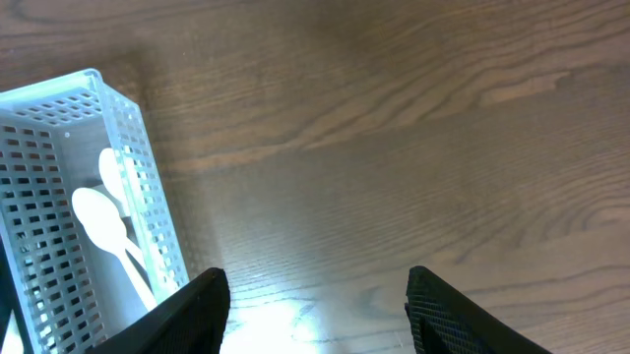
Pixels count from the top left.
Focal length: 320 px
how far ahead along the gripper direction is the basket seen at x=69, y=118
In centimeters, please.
Around 28.0 cm.

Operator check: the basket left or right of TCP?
Left.

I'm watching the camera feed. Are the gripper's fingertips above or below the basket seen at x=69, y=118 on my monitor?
Below.

